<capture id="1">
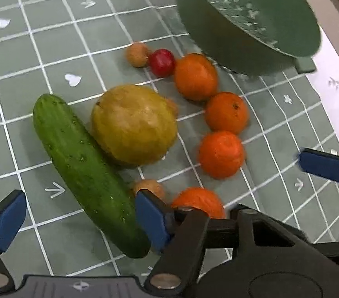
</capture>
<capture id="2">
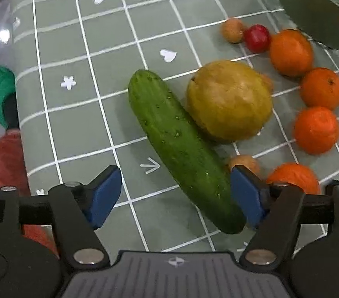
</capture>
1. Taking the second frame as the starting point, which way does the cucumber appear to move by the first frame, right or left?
left
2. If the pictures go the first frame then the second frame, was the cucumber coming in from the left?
yes
